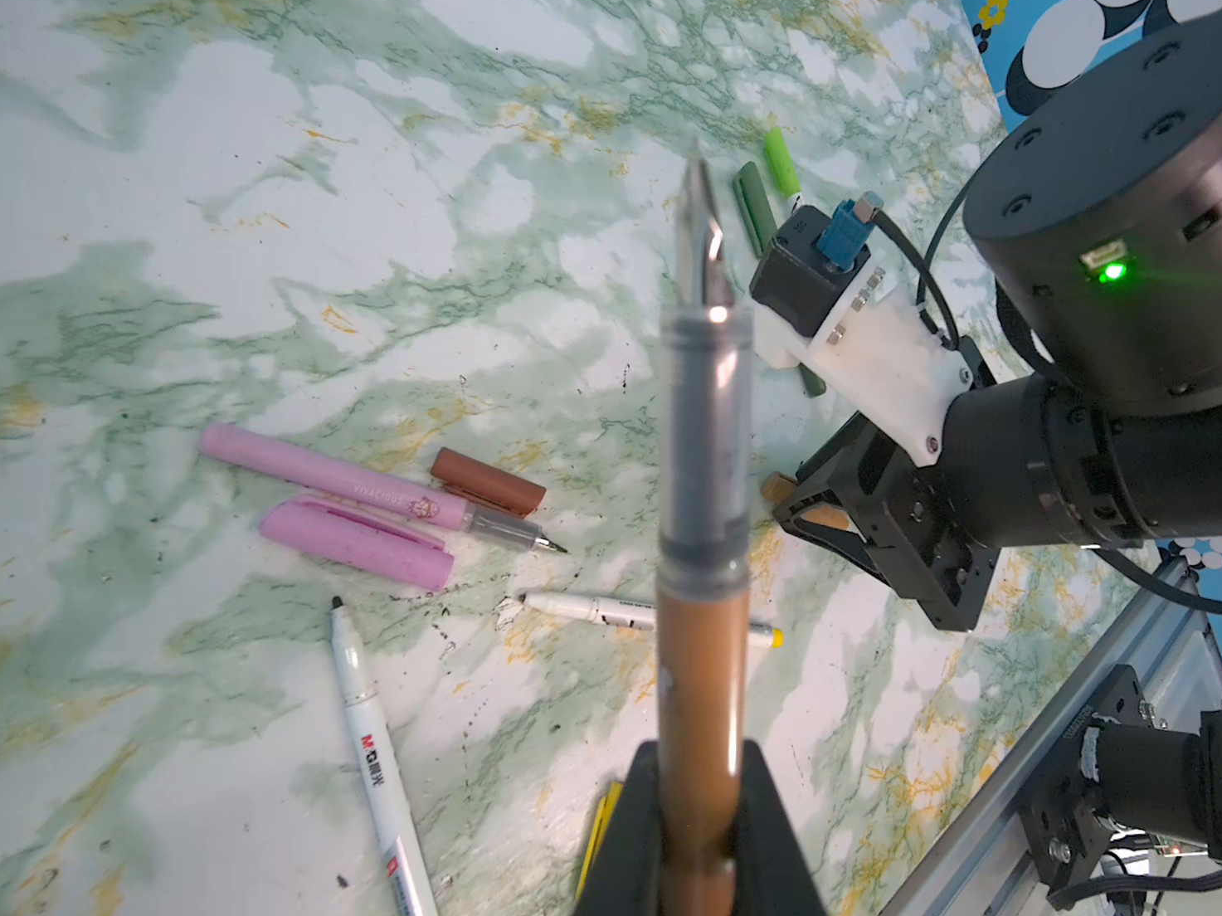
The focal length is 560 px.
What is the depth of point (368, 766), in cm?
17.5
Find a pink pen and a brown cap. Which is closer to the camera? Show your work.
Pink pen: at (231, 445), depth ≈ 17.4 cm
Brown cap: at (474, 479), depth ≈ 21.0 cm
Compare the depths: 17.4 < 21.0
Closer to the camera: pink pen
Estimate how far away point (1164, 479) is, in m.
0.15
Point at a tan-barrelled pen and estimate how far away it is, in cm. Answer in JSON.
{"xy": [707, 708], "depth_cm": 6.7}
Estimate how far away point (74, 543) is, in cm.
15.7
